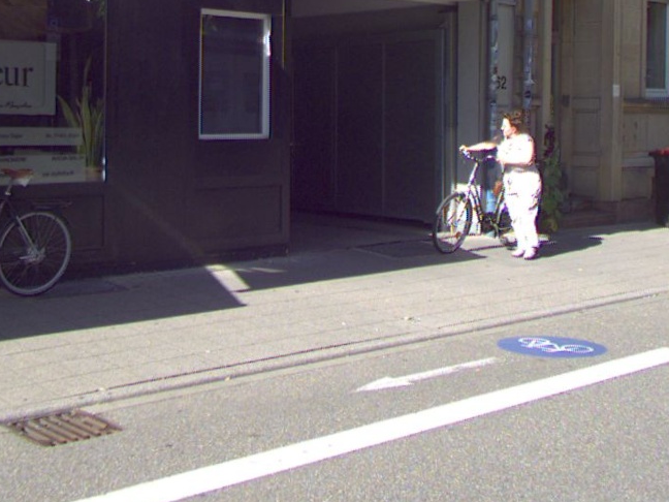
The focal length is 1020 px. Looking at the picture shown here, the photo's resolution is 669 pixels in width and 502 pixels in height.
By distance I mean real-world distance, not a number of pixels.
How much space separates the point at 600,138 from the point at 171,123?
7.57 metres

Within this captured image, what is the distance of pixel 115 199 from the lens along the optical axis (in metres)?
8.89

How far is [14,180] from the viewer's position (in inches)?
303

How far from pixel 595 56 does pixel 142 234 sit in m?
8.13

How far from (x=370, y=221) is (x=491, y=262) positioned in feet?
10.0

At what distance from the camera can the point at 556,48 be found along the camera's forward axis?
44.6 ft

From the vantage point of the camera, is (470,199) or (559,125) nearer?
(470,199)

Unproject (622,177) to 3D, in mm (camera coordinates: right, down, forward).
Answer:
(3898, -1015, 14756)

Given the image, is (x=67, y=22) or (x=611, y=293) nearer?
(x=67, y=22)

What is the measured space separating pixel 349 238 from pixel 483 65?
109 inches

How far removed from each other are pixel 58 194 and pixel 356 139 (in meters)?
6.36

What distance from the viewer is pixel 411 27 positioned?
13082mm

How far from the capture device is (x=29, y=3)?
9.74 metres

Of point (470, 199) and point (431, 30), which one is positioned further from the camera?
point (431, 30)

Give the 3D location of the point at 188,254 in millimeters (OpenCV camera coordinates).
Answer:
(-1369, 37, 9553)

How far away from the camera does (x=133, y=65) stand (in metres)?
8.85

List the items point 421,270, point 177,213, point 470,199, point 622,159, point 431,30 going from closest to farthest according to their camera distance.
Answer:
1. point 177,213
2. point 421,270
3. point 470,199
4. point 431,30
5. point 622,159

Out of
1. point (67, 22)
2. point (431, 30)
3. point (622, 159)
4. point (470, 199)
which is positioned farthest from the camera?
point (622, 159)

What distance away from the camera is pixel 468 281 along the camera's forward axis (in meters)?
9.71

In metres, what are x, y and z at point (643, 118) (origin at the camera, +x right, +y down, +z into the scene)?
(4.33, -1.85, 15.15)

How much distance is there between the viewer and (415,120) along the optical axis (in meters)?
13.4

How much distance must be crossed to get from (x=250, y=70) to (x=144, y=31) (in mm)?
1451

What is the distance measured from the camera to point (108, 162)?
348 inches
